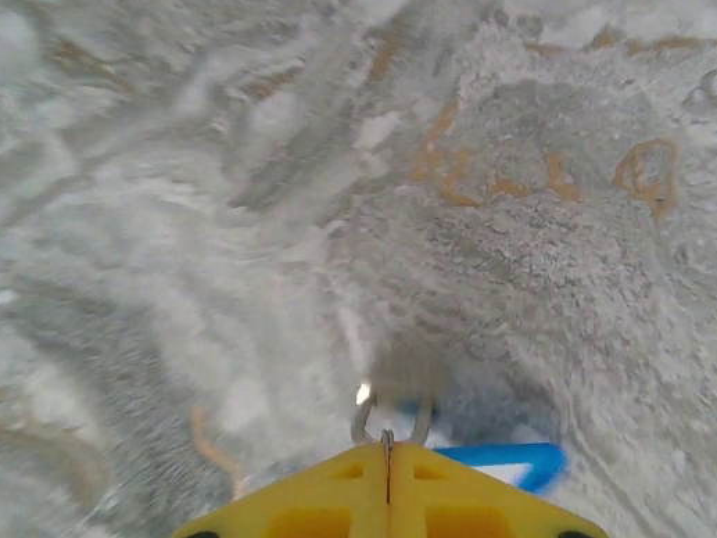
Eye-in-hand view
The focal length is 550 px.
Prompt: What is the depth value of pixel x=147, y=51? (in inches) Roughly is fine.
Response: 5 in

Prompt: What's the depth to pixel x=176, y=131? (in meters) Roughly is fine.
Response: 0.14 m

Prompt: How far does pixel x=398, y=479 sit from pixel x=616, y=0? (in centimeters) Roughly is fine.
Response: 11 cm

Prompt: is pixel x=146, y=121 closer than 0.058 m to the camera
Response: no

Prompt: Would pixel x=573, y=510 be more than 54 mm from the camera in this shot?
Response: yes

